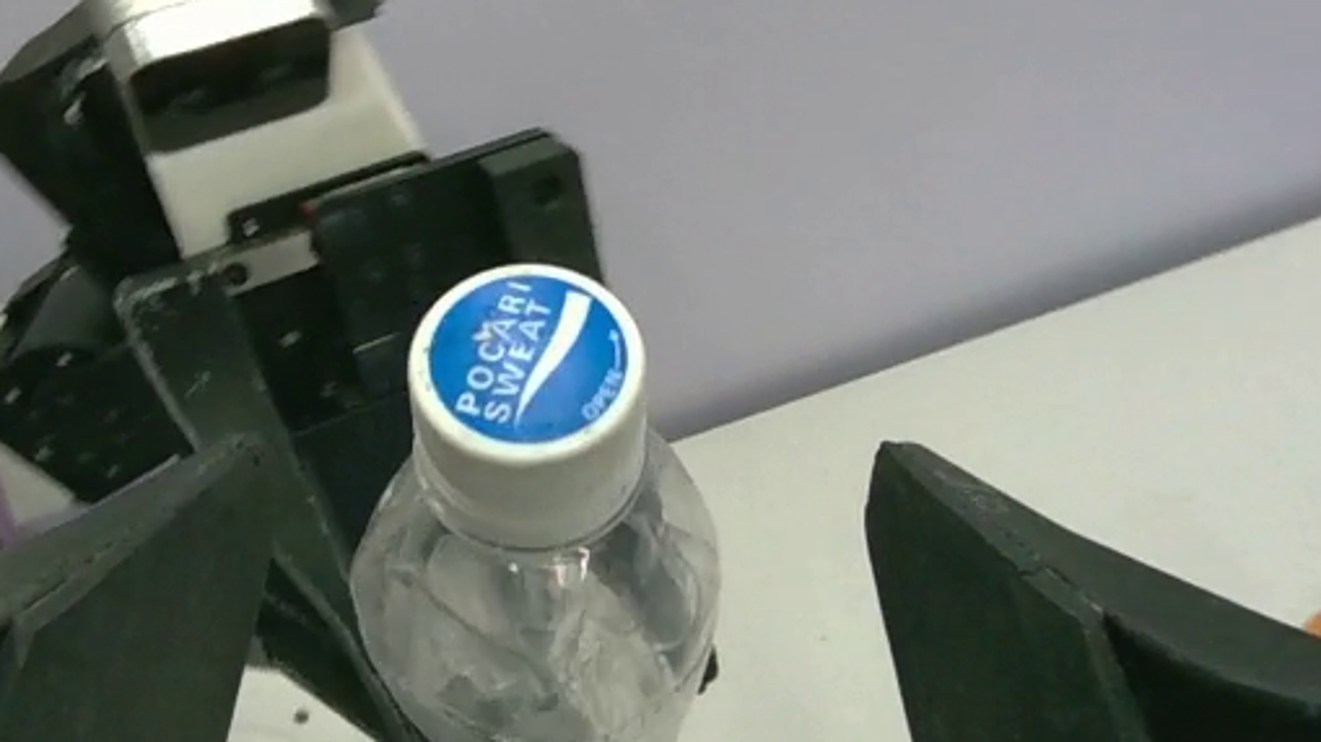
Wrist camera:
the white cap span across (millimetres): 29
